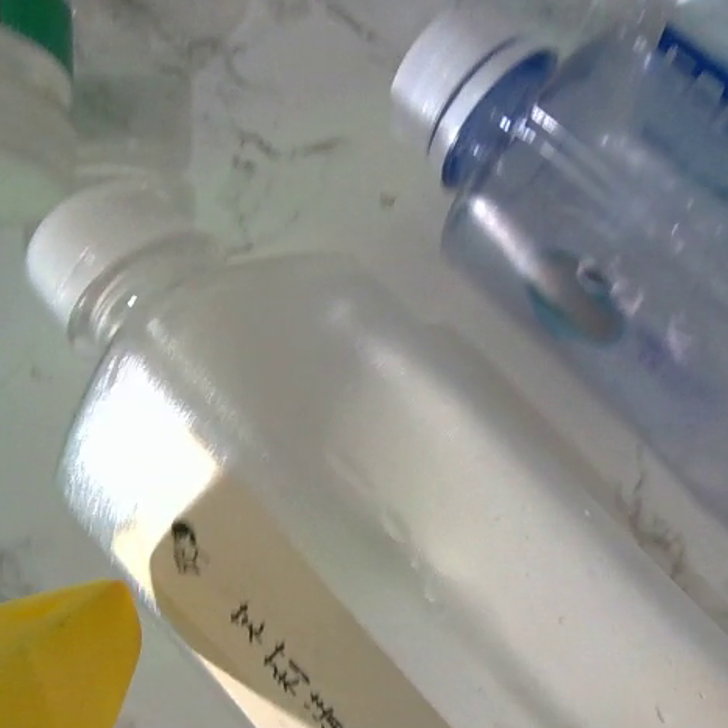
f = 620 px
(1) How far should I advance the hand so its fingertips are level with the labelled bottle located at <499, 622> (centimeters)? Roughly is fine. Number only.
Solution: 3
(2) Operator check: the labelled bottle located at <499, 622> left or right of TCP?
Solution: right
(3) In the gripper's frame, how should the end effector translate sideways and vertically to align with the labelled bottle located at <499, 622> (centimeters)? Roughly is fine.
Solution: right 1; down 4
